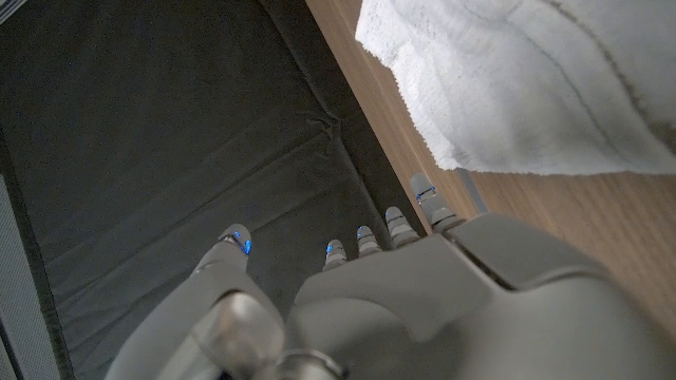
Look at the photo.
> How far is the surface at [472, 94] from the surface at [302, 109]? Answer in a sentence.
Measured point to point, the surface at [472, 94] and the surface at [302, 109] are 0.394 m apart.
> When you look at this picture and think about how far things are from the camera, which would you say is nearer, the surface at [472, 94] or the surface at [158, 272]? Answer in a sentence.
Comparing the surface at [472, 94] with the surface at [158, 272], the nearer to the camera is the surface at [472, 94].
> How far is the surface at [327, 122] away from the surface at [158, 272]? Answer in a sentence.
A string stretched from the surface at [327, 122] to the surface at [158, 272] would measure 0.472 m.
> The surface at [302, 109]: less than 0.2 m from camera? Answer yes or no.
no
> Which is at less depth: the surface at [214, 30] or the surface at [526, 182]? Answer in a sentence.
Between the surface at [526, 182] and the surface at [214, 30], the nearer to the camera turns out to be the surface at [526, 182].
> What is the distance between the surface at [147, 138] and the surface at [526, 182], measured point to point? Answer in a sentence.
Measured point to point, the surface at [147, 138] and the surface at [526, 182] are 0.696 m apart.
